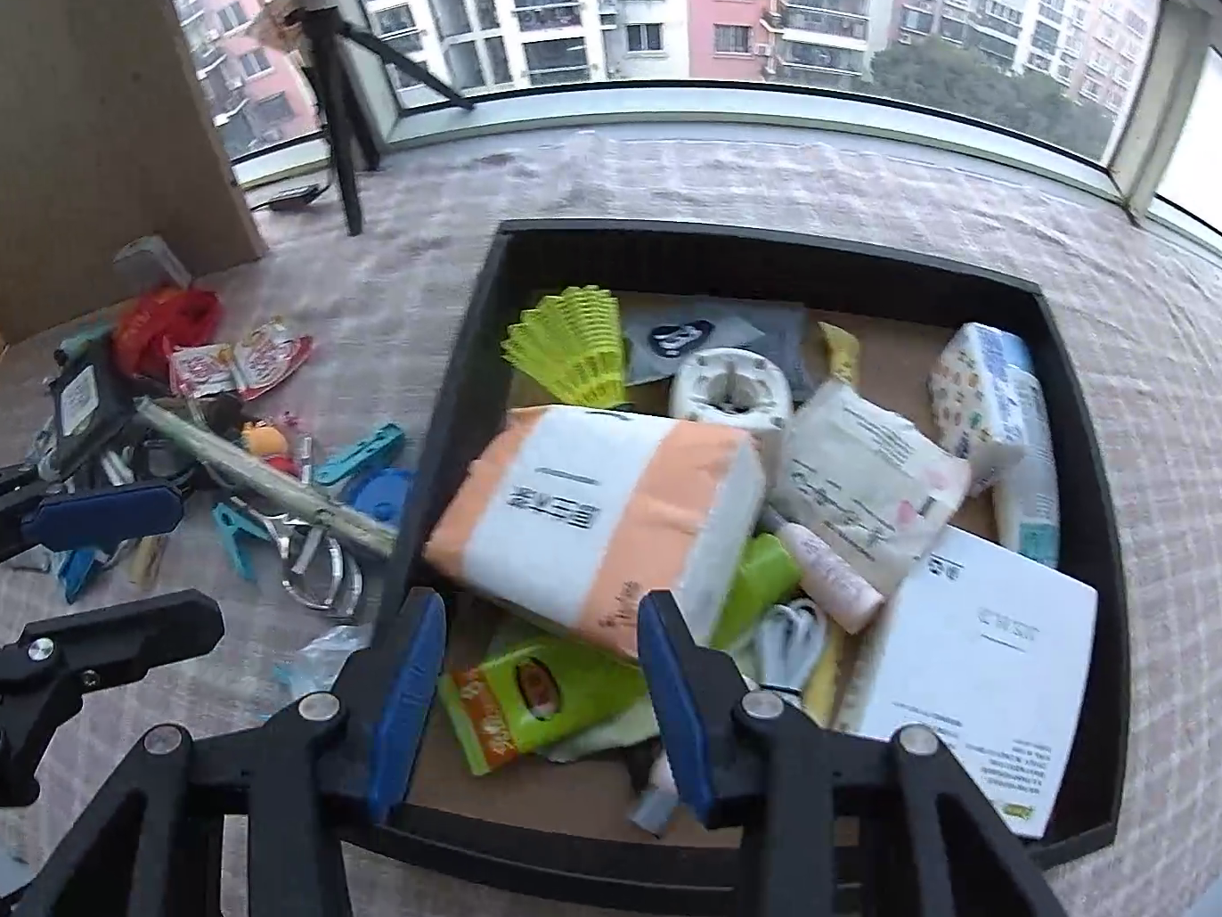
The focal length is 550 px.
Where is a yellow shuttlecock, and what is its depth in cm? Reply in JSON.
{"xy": [565, 341], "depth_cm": 26.3}
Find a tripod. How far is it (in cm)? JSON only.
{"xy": [317, 16], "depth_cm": 26.8}
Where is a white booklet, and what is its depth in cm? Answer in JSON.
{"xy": [981, 647], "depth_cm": 16.5}
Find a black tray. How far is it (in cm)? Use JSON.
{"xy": [535, 257], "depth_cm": 31.3}
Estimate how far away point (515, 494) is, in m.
0.208
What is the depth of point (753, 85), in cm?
39.3
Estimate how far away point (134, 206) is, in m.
0.365
